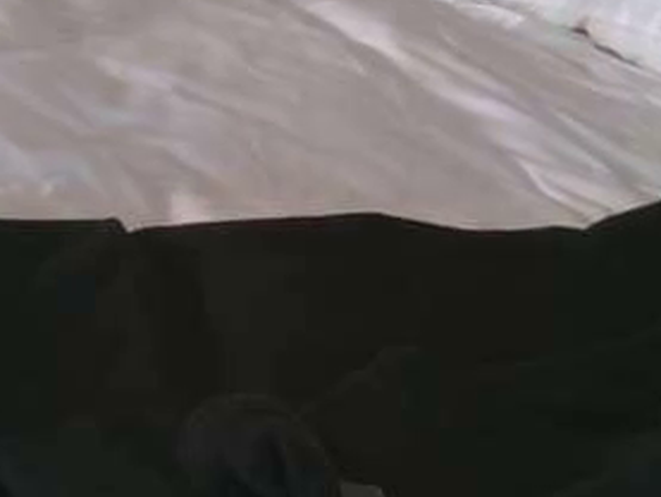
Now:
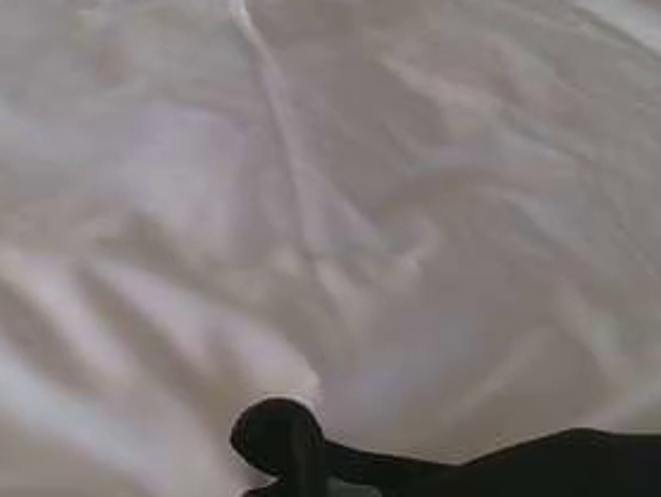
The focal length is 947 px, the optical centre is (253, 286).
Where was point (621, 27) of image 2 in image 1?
[332, 22]
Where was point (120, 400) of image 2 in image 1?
out of view
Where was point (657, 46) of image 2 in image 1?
[354, 34]
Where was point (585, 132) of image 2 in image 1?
[244, 95]
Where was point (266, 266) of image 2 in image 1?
out of view
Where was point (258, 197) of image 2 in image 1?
out of view
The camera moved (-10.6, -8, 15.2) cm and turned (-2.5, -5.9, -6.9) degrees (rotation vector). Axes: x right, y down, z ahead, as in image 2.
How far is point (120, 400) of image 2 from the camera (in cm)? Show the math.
Same point in image 1: out of view, so can't triangulate
Estimated depth ~ 24.5 cm
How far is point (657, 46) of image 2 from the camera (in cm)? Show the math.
Same point in image 1: (354, 34)
Lens distortion: small
Without the rotation = (354, 34) rotated by (2.5, 5.9, 6.9) degrees = (489, 5)
Shift in x = 489 - 657 = -168 px
Pixels from centre = 489 - 253 = 236 px
Depth = (focal length * move right - pixels from centre * move ahead) / shift = (947 * (-10.6) - 236 * 15.2) / (-168) = (-10038.2 - 3587.2) / (-168) = -13625.4 / (-168) = 81.1 cm
